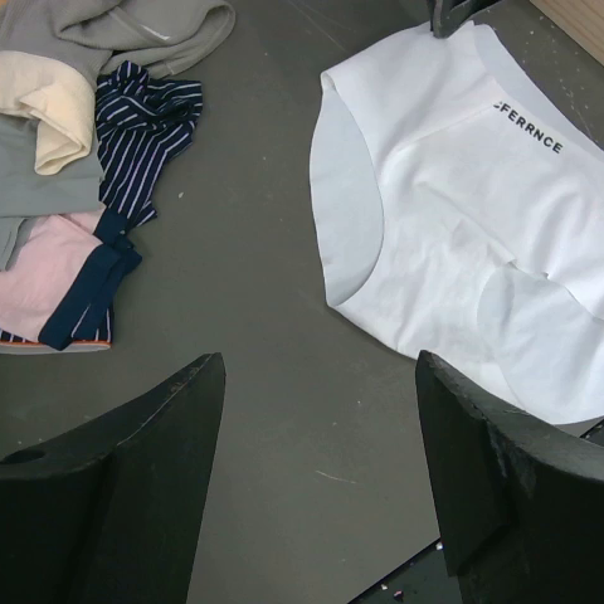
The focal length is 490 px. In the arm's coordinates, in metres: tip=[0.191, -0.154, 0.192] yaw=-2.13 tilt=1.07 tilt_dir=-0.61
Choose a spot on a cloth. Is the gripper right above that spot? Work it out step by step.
Cloth: at (486, 239)
Spot straight below the gripper: (293, 383)
Offset right in the image ≈ 0.136 m
Offset up in the image ≈ 0.102 m
Image right, in the arm's axes = (cos(yaw), sin(yaw)) = (cos(-2.13), sin(-2.13)) = (-0.531, -0.848)
Image up, in the arm's axes = (-sin(yaw), cos(yaw)) = (0.848, -0.531)
Move = offset right × image right + offset up × image up = 0.136 × (-0.531, -0.848) + 0.102 × (0.848, -0.531) = (0.014, -0.169) m
New position = tip + move = (0.191, -0.154) + (0.014, -0.169) = (0.205, -0.323) m
Distance to move = √(0.014² + (-0.169)²) = 0.170 m
Lined up (within 0.02 m)? 0.170 ≥ 0.02, so no
